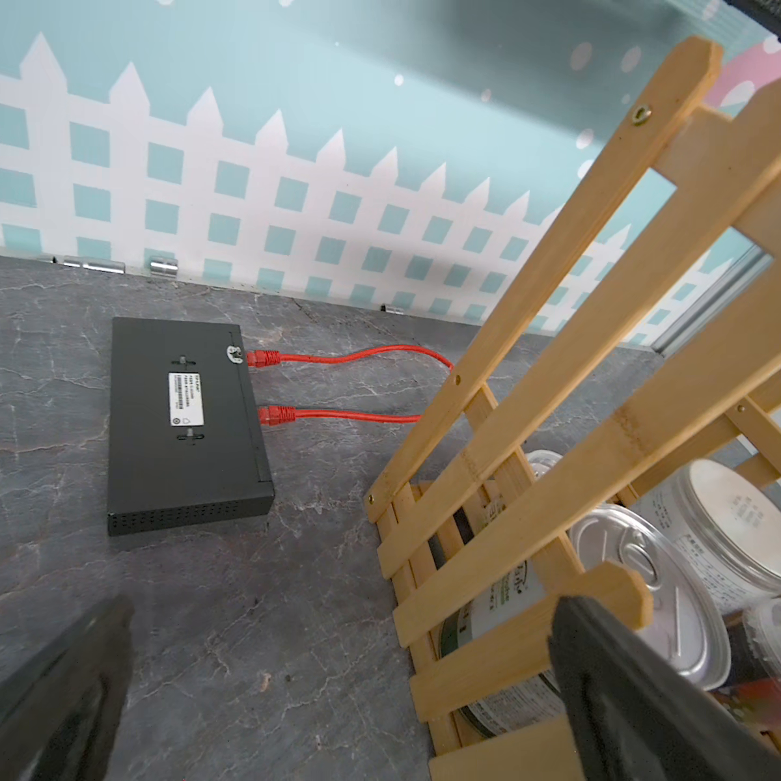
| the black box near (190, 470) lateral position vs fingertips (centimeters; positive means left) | +9.3 |
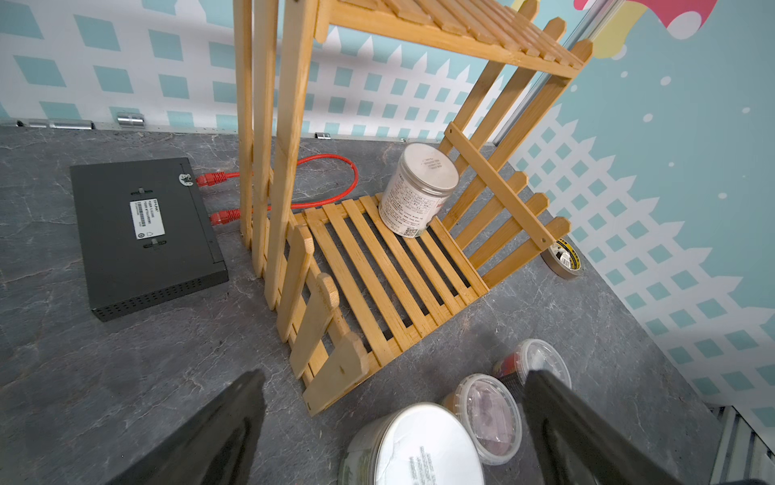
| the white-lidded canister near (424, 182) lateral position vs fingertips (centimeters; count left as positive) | -4.1 |
